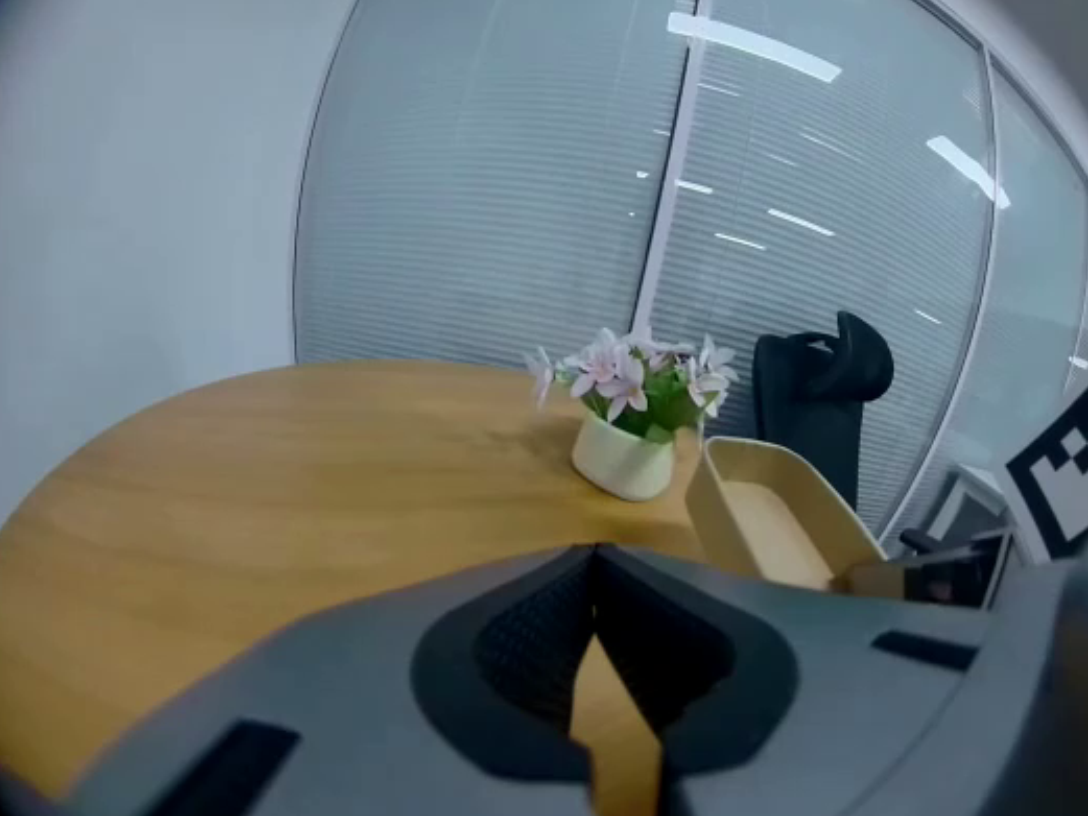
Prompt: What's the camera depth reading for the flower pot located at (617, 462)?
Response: around 33.6 cm

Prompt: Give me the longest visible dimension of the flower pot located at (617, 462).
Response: around 11.6 cm

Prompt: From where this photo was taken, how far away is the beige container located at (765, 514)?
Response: around 22.8 cm

